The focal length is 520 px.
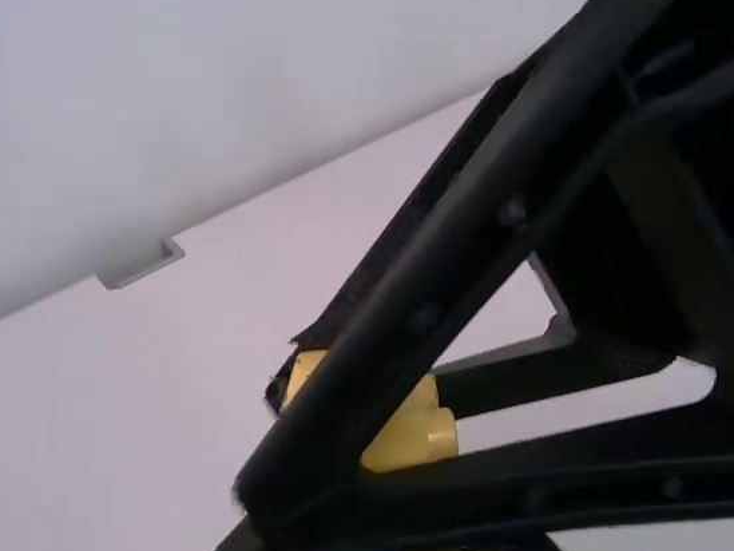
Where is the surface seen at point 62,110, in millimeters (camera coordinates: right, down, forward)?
(-213, -115, 374)

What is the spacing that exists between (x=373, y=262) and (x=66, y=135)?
37.0 cm

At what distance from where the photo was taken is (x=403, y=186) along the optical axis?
504 millimetres

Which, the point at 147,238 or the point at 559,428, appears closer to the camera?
the point at 559,428

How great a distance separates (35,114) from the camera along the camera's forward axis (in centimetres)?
36.4

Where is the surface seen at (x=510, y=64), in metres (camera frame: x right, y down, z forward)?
(0.191, -0.280, 0.698)

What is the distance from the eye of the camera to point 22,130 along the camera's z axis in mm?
363

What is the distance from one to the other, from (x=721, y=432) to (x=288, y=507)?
0.05 metres

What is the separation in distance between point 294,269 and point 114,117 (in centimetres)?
17.5

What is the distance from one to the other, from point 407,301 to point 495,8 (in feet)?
2.19

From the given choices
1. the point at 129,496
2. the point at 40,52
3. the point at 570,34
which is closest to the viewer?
the point at 570,34

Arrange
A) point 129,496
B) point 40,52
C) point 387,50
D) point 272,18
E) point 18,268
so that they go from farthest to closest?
point 387,50, point 272,18, point 18,268, point 40,52, point 129,496

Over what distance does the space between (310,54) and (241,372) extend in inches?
11.93

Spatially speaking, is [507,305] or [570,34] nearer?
[570,34]

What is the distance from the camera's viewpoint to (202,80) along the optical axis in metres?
0.43

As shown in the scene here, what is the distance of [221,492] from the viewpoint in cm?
28.2

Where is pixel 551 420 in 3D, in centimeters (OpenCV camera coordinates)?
(11.1, 8.8, 30.7)

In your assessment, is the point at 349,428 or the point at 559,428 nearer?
the point at 349,428

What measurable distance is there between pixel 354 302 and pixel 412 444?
0.04m

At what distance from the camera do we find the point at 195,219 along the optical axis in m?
0.49

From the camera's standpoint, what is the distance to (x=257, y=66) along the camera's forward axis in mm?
456

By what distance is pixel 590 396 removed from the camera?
319mm

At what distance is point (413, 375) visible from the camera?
59 mm
